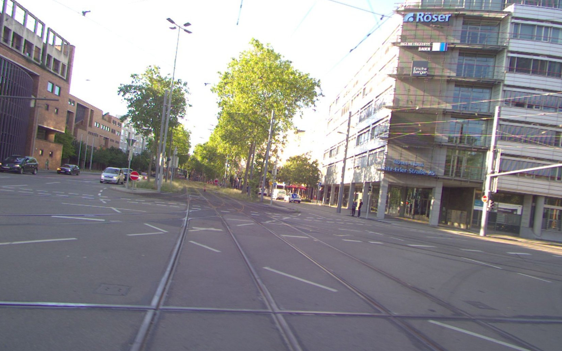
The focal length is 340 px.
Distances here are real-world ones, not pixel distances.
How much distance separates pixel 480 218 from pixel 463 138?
10.7 m

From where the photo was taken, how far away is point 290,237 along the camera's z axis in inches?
457

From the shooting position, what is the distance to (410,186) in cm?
4063

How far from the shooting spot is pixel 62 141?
64.7m

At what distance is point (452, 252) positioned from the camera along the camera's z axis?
1382 cm

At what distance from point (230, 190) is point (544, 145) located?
39834 mm

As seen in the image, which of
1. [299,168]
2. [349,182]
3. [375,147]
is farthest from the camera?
[299,168]

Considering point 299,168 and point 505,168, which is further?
point 299,168

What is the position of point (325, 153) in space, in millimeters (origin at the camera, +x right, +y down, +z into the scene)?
(9348, -4423, 72781)

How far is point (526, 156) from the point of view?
34221mm

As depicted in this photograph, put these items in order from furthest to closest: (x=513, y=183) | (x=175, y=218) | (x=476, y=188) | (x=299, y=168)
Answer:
(x=299, y=168) → (x=476, y=188) → (x=513, y=183) → (x=175, y=218)

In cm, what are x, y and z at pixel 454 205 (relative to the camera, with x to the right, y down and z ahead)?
(1997, 336, 3958)

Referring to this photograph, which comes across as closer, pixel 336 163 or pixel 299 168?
pixel 336 163

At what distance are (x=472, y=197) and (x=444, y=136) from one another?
22.9 ft

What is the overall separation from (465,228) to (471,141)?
899 cm

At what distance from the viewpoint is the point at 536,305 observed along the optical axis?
21.5 ft

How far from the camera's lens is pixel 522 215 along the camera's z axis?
35.9 meters

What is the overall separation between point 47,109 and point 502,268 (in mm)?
58387

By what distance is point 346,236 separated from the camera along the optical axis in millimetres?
14335

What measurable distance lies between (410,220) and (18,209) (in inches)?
1426

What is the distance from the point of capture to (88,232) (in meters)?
7.40

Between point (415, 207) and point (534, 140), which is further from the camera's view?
point (415, 207)

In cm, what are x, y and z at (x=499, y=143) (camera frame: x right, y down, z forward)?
(2137, -302, 3409)
